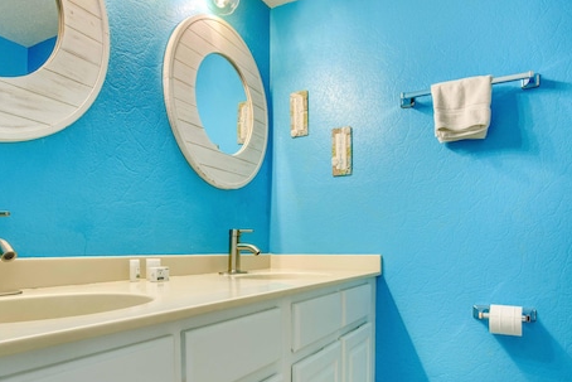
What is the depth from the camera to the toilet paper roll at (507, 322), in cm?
148.9
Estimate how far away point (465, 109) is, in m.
1.540
